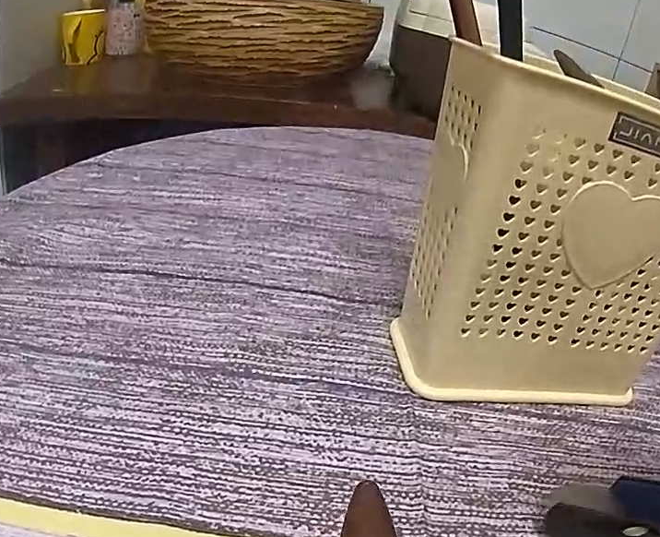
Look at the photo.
* **distance from camera to the cream holder at (x=571, y=229) (mm):** 212
* **distance from camera to the counter at (x=149, y=312) (mm):** 285
* **distance from camera to pixel (x=544, y=366) (mm):** 256
* **distance from camera to pixel (x=457, y=480) (mm):** 213
* **distance from camera to pixel (x=89, y=313) (mm):** 279
* **distance from camera to pixel (x=590, y=345) (mm):** 251
* **pixel (x=129, y=369) camera distance (mm):** 245
* **dist the counter at (x=149, y=312) to the cream holder at (x=571, y=229) (mm):** 206
